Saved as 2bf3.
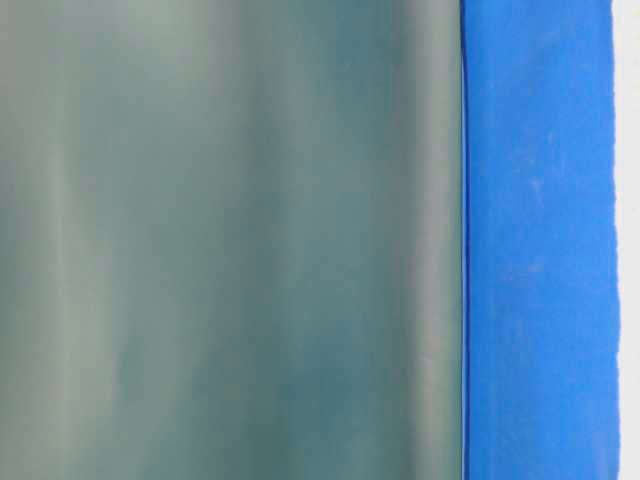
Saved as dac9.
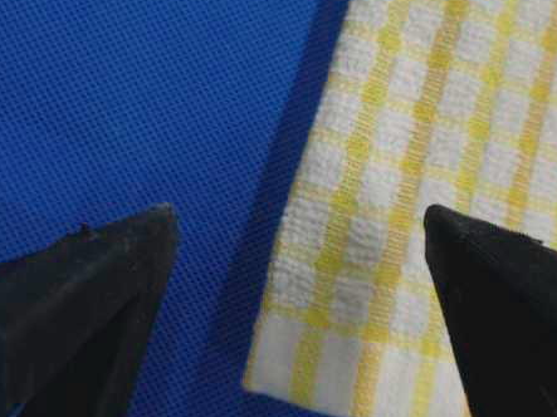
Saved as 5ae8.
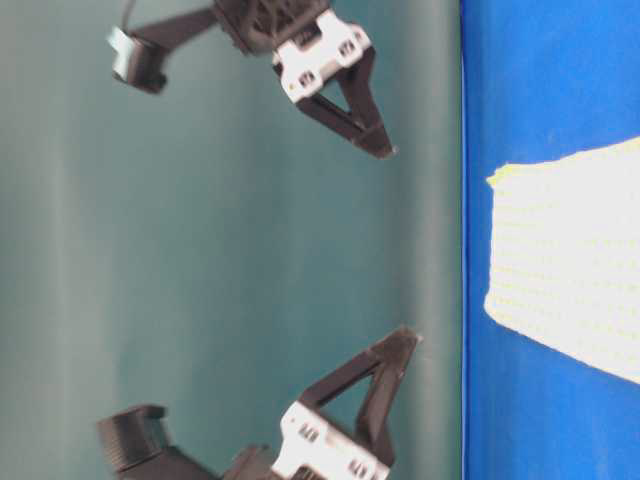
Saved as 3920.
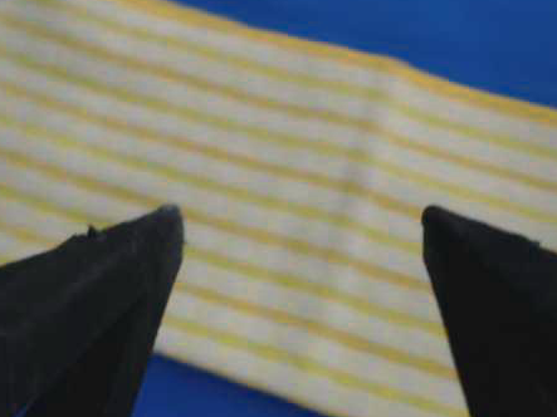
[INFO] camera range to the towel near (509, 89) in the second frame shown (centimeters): 18.1
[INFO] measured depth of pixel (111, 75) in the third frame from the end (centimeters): 17.9
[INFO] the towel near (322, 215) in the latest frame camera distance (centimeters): 28.8
